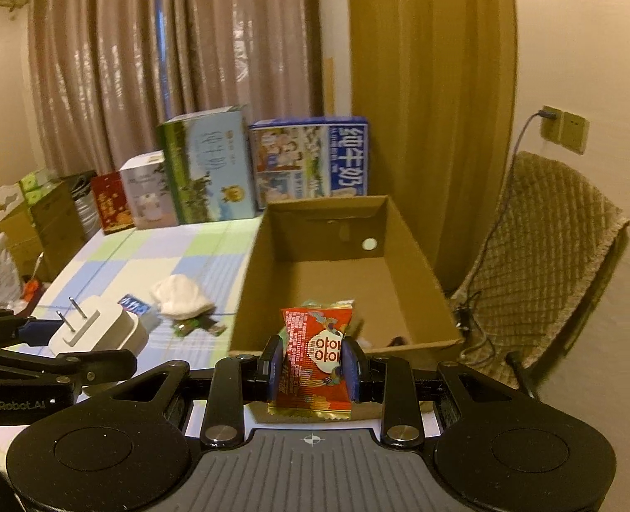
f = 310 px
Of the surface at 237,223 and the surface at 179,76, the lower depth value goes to the surface at 237,223.
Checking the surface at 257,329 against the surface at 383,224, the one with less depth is the surface at 257,329.
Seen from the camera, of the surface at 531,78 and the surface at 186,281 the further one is the surface at 531,78.
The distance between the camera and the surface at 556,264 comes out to 561 mm.
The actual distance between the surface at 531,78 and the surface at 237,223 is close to 918 mm.
